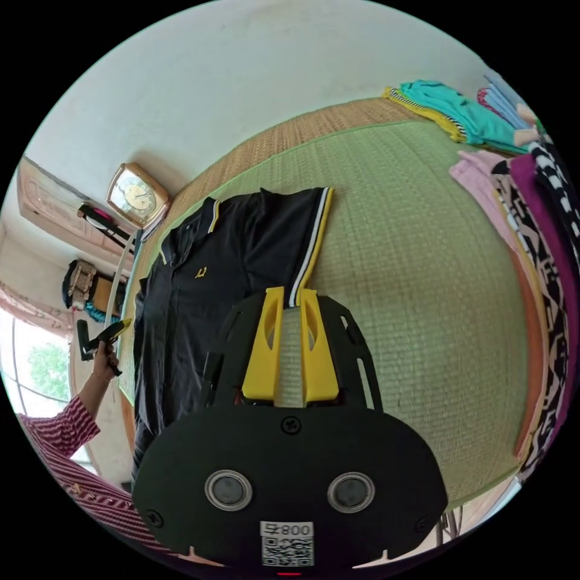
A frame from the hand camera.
farther from lens, point x=396, y=401 or point x=353, y=169 = point x=353, y=169
distance to point x=223, y=252 minus distance to point x=426, y=395 (inches) = 9.2
point x=237, y=228 depth from viewpoint (inches) = 15.1
camera-to-point x=400, y=334 distance (inches) = 7.6
point x=396, y=401 → point x=400, y=334 length (inches) = 3.5
